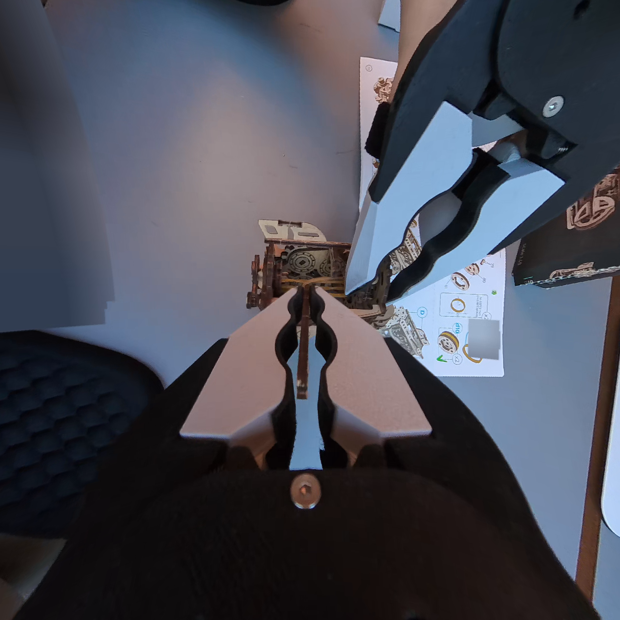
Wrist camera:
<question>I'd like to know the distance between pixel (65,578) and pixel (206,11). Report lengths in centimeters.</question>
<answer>Approx. 37.7 centimeters</answer>
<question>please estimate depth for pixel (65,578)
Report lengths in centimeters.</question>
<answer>Approx. 4.3 centimeters</answer>
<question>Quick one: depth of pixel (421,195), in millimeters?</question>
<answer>Approx. 114 millimeters</answer>
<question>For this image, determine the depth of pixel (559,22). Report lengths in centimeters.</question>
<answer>Approx. 7.5 centimeters</answer>
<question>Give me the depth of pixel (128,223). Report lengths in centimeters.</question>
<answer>Approx. 21.3 centimeters</answer>
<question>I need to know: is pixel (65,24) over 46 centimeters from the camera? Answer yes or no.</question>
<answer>No</answer>
